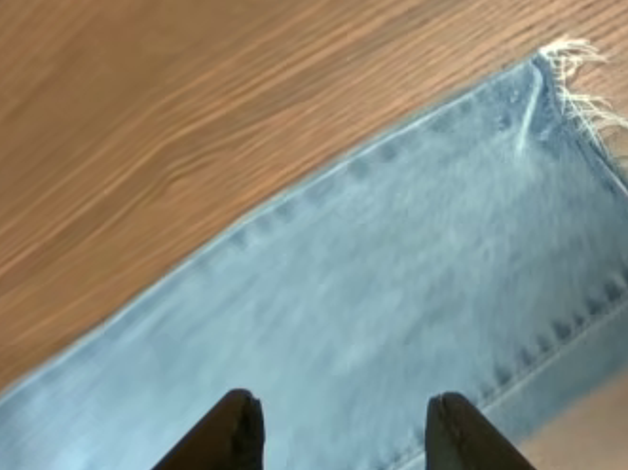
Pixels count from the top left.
**Looking at the gripper, is the jeans at x=463, y=268 off to its left or its right?
A. left B. right**
B

**The jeans at x=463, y=268: how far in front of the fingers, along the direction the hand points?
A. 0.163 metres B. 0.308 metres C. 0.086 metres**
A

